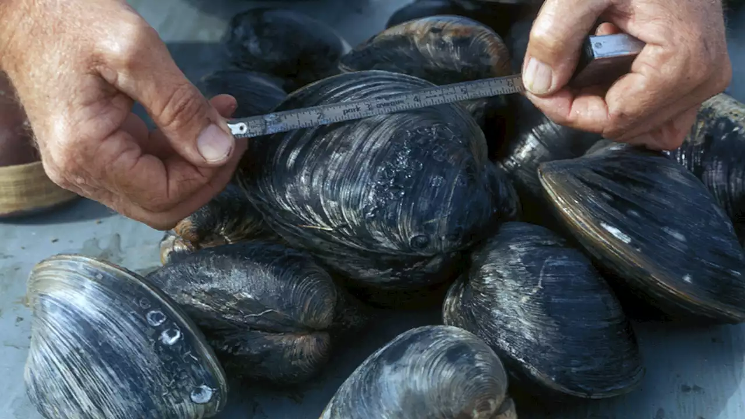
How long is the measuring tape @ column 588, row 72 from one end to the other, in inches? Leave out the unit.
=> 7.7
